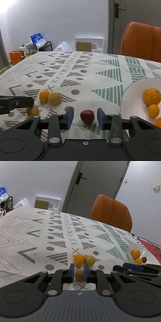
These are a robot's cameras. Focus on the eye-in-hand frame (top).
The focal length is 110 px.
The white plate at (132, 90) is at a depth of 0.183m.
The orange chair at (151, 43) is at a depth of 0.545m.
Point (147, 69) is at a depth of 0.299m.
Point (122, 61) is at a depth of 0.360m.
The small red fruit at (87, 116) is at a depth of 0.164m.
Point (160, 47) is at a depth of 0.526m.
